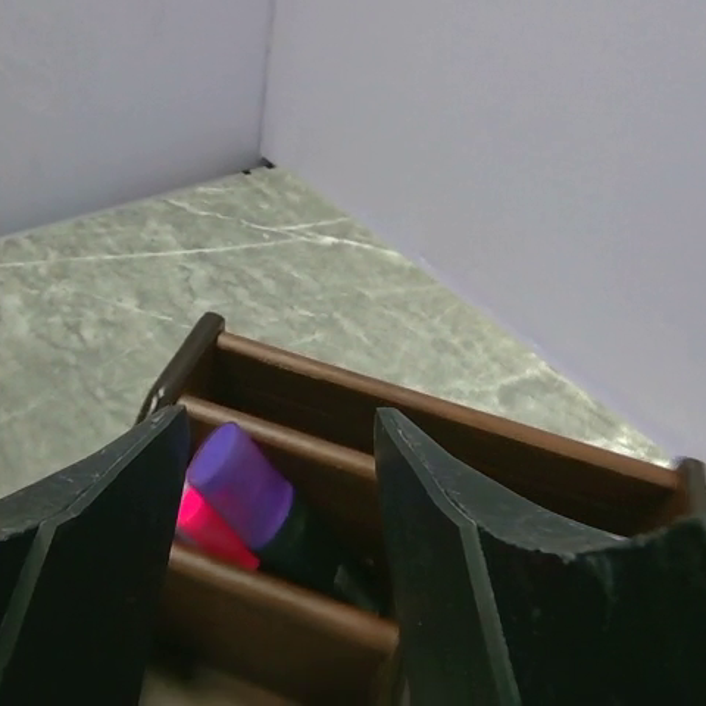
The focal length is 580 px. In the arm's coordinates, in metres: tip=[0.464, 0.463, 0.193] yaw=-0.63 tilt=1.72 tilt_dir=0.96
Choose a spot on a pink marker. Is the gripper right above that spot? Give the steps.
Pink marker: pixel (200, 525)
Where the gripper would land: (267, 533)
Gap right in the picture ~ -0.022 m
Gap up in the picture ~ 0.004 m
Picture right, in the arm's axes = (cos(yaw), sin(yaw)) = (cos(-0.63), sin(-0.63)) = (0.808, -0.589)
Picture up, in the arm's axes = (-sin(yaw), cos(yaw)) = (0.589, 0.808)
Move = gap right * picture right + gap up * picture up = -0.022 * (0.808, -0.589) + 0.004 * (0.589, 0.808) = (-0.015, 0.016) m
Target = tip + move = (0.464, 0.463) + (-0.015, 0.016) = (0.449, 0.479) m
Length of the move = sqrt((-0.015)**2 + 0.016**2) = 0.022 m
Lined up (within 0.02 m)? 0.022 >= 0.02, so no
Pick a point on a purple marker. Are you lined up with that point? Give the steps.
Purple marker: pixel (230, 469)
Where the gripper would land: (267, 533)
Gap right in the picture ~ -0.013 m
Gap up in the picture ~ 0.010 m
Picture right, in the arm's axes = (cos(yaw), sin(yaw)) = (cos(-0.63), sin(-0.63)) = (0.808, -0.589)
Picture up, in the arm's axes = (-sin(yaw), cos(yaw)) = (0.589, 0.808)
Move = gap right * picture right + gap up * picture up = -0.013 * (0.808, -0.589) + 0.010 * (0.589, 0.808) = (-0.005, 0.016) m
Target = tip + move = (0.464, 0.463) + (-0.005, 0.016) = (0.459, 0.479) m
Length of the move = sqrt((-0.005)**2 + 0.016**2) = 0.017 m
Lined up (within 0.02 m)? 0.017 < 0.02, so yes
